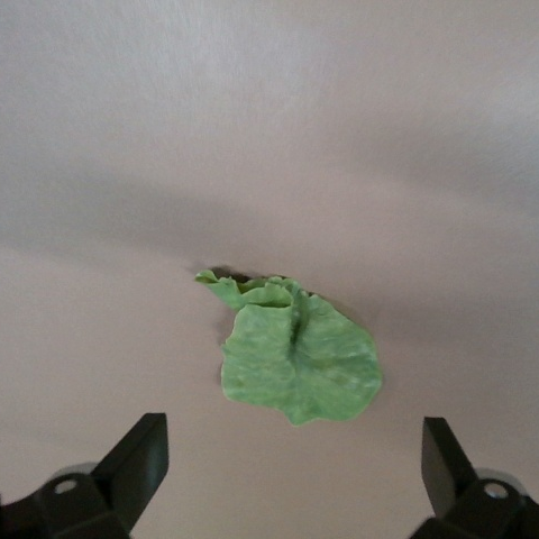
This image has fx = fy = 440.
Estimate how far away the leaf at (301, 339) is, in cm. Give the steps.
Physical span ≈ 9.8 cm
Endpoints: (225, 357), (358, 327)
Span in the image = √((358 - 225)² + (357 - 327)²) = 136 px
Depth = focal length × physical span / span in the image = 440 × 9.8 / 136 = 31.7 cm
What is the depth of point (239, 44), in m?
0.240
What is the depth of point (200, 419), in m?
0.340
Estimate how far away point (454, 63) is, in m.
0.239
